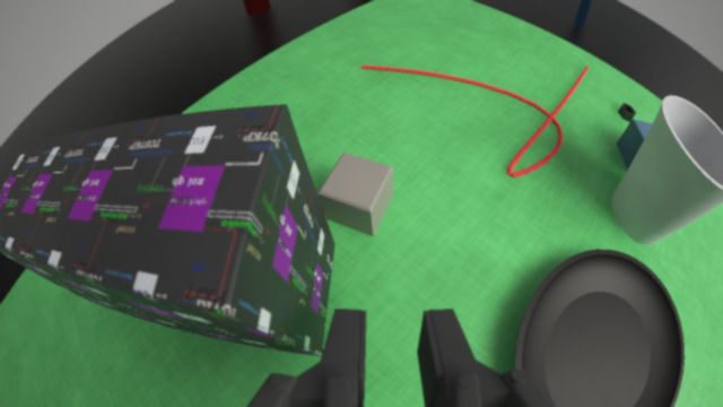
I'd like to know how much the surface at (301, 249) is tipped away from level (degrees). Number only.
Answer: 90
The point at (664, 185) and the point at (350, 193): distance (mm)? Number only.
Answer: 209
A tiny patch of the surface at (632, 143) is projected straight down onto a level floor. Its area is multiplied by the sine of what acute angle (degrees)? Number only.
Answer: 0
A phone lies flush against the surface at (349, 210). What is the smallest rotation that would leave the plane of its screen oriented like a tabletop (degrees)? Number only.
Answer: 89
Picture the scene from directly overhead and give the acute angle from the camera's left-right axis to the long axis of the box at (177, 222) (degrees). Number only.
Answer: 5
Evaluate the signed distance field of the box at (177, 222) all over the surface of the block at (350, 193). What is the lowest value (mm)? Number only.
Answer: 14
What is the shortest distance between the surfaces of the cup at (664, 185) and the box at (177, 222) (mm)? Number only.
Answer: 213
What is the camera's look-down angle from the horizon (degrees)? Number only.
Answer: 58
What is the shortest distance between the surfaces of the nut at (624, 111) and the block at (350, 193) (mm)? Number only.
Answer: 279
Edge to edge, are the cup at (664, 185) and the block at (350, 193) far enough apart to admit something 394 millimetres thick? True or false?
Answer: false
